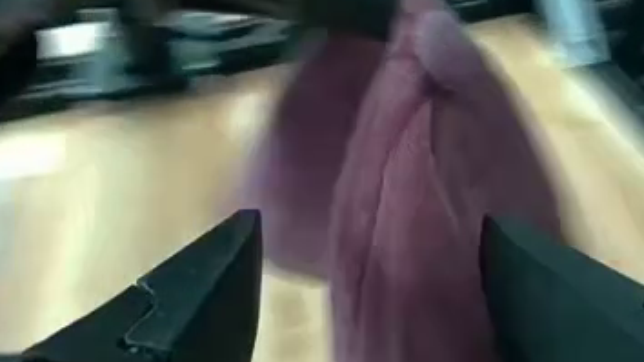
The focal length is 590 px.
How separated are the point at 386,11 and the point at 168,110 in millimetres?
437

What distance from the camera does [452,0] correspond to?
1.866ft

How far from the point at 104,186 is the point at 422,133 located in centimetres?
40.6

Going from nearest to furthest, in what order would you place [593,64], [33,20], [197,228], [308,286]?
[33,20] < [308,286] < [197,228] < [593,64]

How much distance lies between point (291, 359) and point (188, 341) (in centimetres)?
27.6

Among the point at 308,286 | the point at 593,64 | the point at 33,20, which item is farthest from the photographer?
the point at 593,64

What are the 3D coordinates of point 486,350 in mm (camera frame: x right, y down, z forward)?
(28, 29, 102)

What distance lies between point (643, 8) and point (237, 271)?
0.618 metres

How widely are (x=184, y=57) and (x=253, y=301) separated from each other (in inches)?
19.07

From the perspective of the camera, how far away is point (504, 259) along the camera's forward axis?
0.094 metres

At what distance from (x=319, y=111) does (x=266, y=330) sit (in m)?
0.217

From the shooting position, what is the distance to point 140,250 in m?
0.413

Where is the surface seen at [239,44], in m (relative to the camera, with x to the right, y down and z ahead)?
(-0.079, -0.130, 0.556)

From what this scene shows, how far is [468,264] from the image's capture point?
0.350ft

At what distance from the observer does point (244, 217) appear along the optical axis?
10.4cm

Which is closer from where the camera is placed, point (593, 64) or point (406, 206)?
point (406, 206)

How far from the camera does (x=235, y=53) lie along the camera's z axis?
553mm

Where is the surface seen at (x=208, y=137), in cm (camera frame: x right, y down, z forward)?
(-9.6, -3.7, 50.0)

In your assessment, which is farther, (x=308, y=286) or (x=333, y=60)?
(x=308, y=286)

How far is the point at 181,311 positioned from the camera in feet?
0.230

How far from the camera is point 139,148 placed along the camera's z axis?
1.648 ft

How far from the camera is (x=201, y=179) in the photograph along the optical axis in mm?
460

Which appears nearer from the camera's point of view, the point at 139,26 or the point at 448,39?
the point at 448,39
